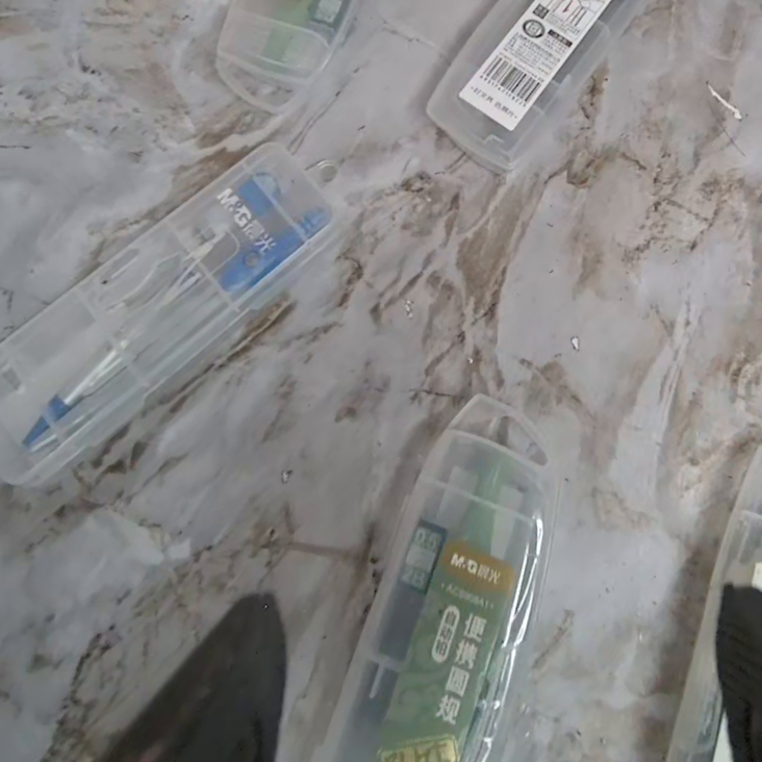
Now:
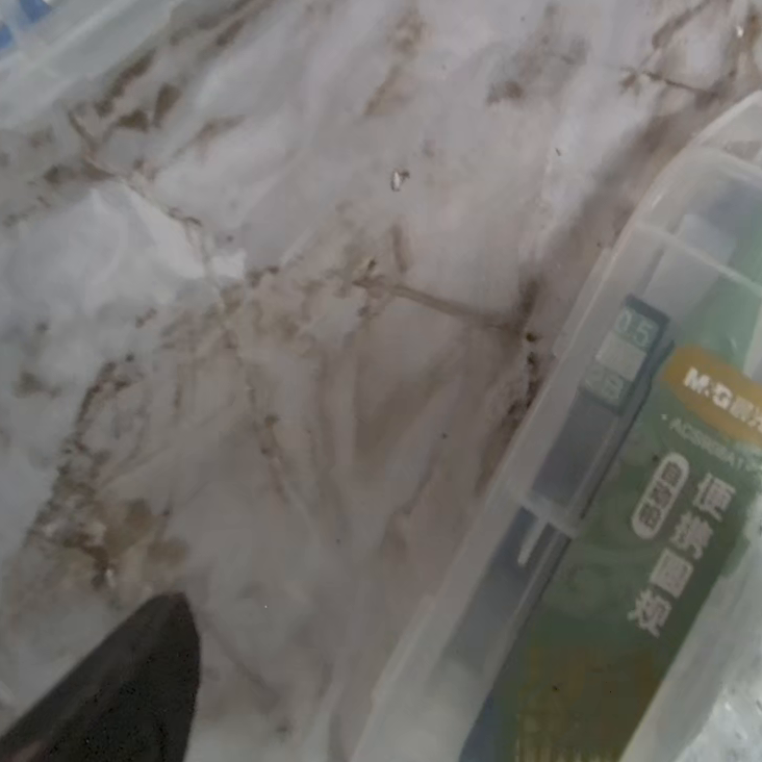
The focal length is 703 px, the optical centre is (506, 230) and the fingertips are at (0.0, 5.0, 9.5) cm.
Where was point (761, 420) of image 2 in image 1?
[494, 576]
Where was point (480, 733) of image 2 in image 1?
out of view
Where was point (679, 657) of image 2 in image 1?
[470, 737]
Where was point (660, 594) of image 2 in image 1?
[452, 696]
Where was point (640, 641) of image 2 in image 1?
[445, 730]
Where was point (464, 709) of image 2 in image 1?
out of view
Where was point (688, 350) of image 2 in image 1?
[453, 544]
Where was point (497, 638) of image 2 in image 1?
[362, 761]
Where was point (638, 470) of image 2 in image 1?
[432, 620]
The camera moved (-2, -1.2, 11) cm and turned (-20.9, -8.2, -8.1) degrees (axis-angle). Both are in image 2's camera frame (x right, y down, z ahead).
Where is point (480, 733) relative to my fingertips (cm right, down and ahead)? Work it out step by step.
In image 1: out of view, so can't triangulate
Depth ~ 11.4 cm
Right of the camera ~ -0.4 cm
Down from the camera ~ 7.6 cm
Offset = (right, down, depth) - fingertips = (-0.4, 7.6, 11.4) - (0.0, 5.0, 9.5) = (-0.4, 2.6, 1.9) cm
Would the fingertips close on that exact spot? no
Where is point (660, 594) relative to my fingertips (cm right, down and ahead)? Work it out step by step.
In image 1: (452, 696)
Lens distortion: small, but non-square pixels can throw off triangulation
Depth ~ 11.1 cm
Right of the camera ~ 2.4 cm
Down from the camera ~ 5.4 cm
Offset = (right, down, depth) - fingertips = (2.4, 5.4, 11.1) - (0.0, 5.0, 9.5) = (2.4, 0.4, 1.6) cm
Would the fingertips close on that exact spot? maybe
